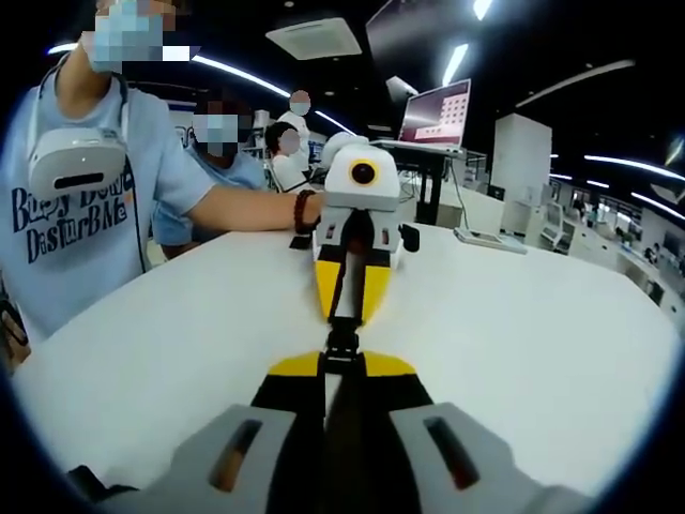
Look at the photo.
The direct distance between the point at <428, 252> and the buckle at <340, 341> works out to 0.223 metres.
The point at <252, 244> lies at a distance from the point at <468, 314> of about 0.272 metres.
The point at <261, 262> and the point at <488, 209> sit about 1.941 metres from each other.
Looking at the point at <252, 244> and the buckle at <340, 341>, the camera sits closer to the buckle at <340, 341>.
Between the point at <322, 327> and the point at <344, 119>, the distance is 5.811 metres.
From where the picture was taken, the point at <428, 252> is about 0.310 metres away.
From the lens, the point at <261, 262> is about 0.246 metres away.
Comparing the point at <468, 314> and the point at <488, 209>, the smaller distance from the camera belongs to the point at <468, 314>.
